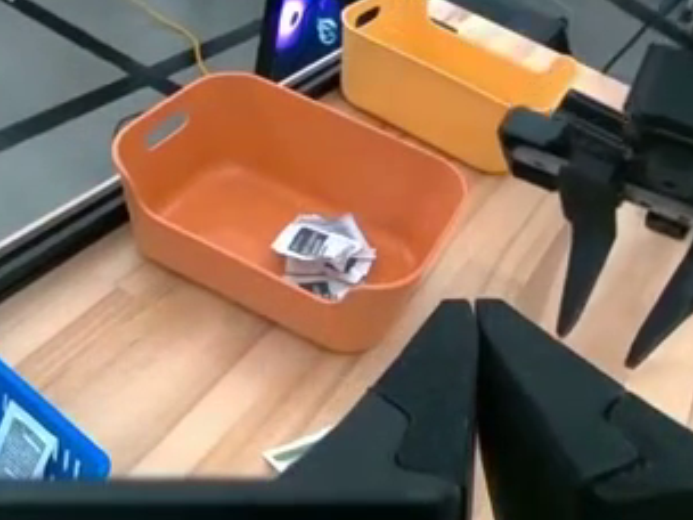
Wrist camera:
Operator: Work out how long the orange bin at pixel (238, 158) is. Use mm. No need to be exact. Reply in plain English.
Robot: A ruler laid along the orange bin at pixel (238, 158) would read about 216 mm.
